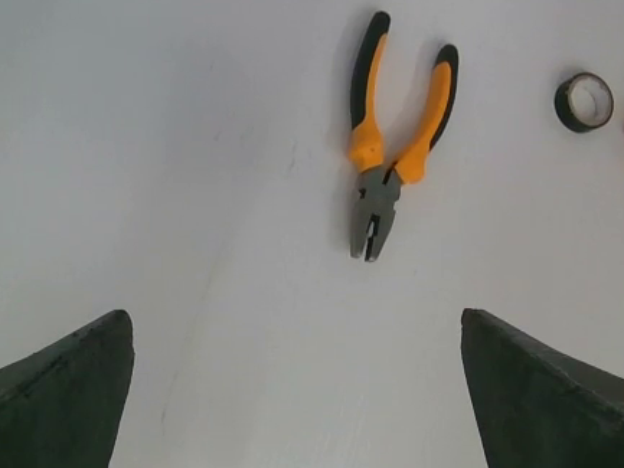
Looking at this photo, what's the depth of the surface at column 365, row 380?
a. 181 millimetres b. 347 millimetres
b
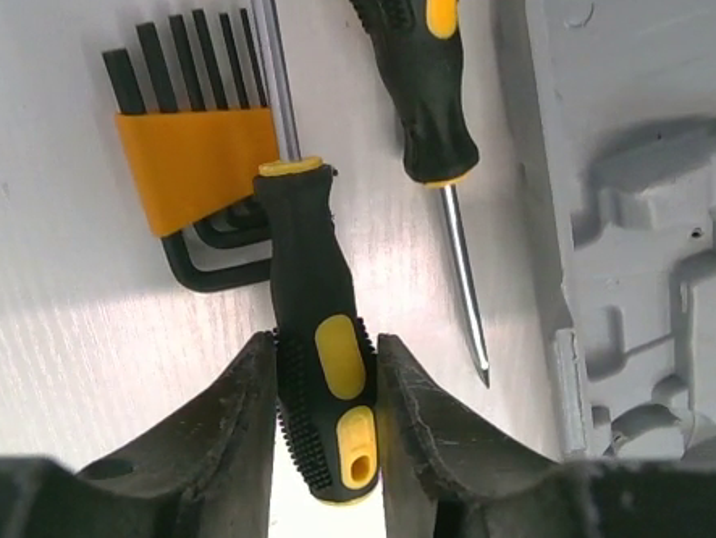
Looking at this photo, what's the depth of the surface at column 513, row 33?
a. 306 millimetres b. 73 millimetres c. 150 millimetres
c
